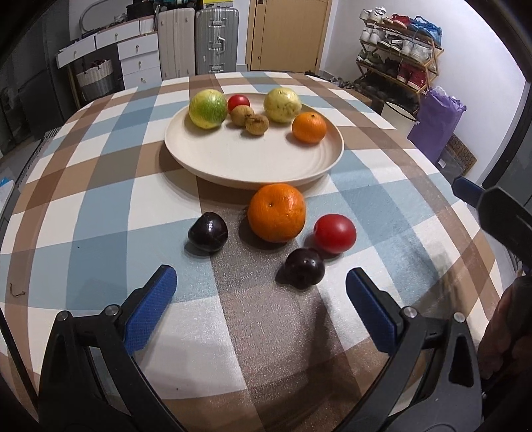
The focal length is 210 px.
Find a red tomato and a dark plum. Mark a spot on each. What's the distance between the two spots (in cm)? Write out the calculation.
Red tomato: pixel (335, 233), depth ≈ 13.2 cm
Dark plum: pixel (207, 234), depth ≈ 12.6 cm
Gap in the image plane ≈ 8.4 cm
Depth gap = 13.2 - 12.6 = 0.6 cm
Total distance = sqrt(gap in the image plane^2 + depth gap^2) = sqrt(8.4^2 + 0.6^2) = 8.4 cm
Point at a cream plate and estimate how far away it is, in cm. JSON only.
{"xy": [224, 155], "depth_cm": 20.4}
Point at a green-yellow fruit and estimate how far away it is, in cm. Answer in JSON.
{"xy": [207, 108], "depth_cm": 20.3}
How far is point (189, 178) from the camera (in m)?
0.184
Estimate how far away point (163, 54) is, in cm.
115.1
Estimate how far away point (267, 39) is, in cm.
166.1
